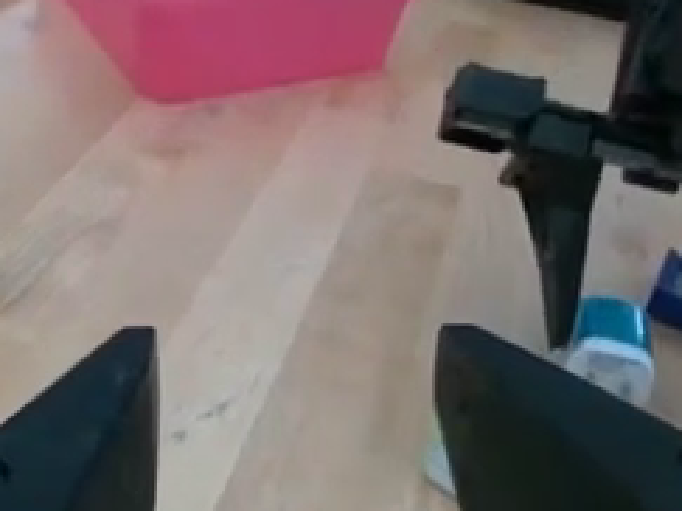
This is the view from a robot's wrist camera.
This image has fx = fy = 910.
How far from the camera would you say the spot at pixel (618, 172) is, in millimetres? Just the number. 519
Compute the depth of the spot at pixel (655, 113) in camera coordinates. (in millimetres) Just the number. 352
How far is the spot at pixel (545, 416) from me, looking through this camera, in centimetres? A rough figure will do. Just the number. 8
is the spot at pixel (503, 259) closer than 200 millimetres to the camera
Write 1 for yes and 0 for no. 0
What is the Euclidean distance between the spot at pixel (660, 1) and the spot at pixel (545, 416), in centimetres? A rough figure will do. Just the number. 31
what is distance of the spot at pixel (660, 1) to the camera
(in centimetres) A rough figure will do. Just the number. 35
